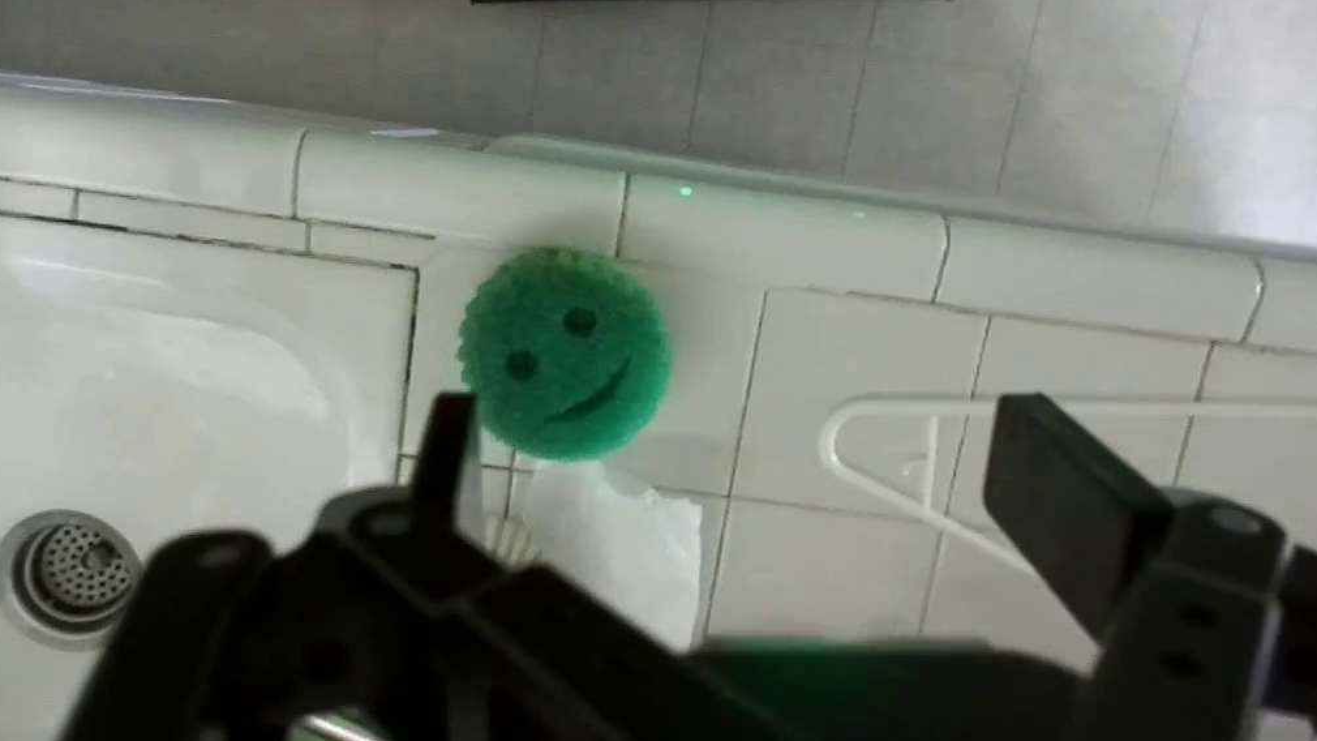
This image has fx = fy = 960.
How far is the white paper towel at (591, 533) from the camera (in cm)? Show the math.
True span ≈ 9.7 cm
Endpoints: (520, 502), (700, 582)
Span in the image = √((700 - 520)² + (582 - 502)²) = 197 px
Distance = focal length × true span / span in the image = 960 × 9.7 / 197 = 47.3 cm
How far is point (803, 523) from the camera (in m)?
0.49
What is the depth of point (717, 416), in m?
0.47
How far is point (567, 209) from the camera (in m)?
0.45
